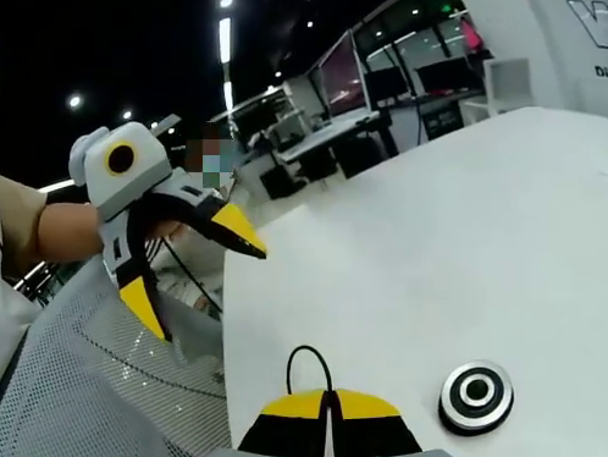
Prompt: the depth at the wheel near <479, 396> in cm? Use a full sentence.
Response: The wheel near <479, 396> has a depth from the camera of 9 cm.

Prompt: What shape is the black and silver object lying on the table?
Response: Round, like a disc

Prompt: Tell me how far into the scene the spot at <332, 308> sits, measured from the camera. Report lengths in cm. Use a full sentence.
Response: In camera coordinates, the spot at <332, 308> has a depth of 23 cm.

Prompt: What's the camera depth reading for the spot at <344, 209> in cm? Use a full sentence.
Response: The distance between the lens and the spot at <344, 209> is 42 cm.

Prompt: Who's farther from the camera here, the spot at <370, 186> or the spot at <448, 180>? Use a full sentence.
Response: Between the spot at <370, 186> and the spot at <448, 180>, the more distant from the lens is the spot at <370, 186>.

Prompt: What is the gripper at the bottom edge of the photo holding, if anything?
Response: A thin black cable or loop

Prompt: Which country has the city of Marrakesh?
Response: Marrakesh is in Morocco.

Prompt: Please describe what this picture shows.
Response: A gripper with yellow and black tips is over a white table with a round metal and black part on it, while a person's arm with a similar gripper is at the left and desks with monitors are in the background.

